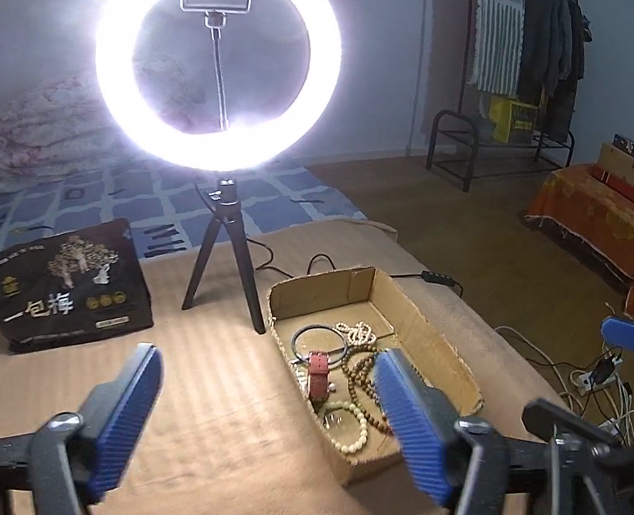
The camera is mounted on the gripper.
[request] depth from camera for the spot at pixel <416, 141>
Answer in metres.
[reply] Its depth is about 2.219 metres.
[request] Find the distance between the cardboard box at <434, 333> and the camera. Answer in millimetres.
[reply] It's roughly 414 millimetres from the lens.
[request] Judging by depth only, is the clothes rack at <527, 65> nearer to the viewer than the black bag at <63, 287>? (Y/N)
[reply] N
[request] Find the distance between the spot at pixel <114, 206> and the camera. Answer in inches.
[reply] Roughly 30.3 inches.
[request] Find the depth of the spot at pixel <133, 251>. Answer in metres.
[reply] It's roughly 0.415 metres from the lens.
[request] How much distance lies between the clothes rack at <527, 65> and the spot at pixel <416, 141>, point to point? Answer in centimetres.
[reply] About 94.6 centimetres, straight-line.
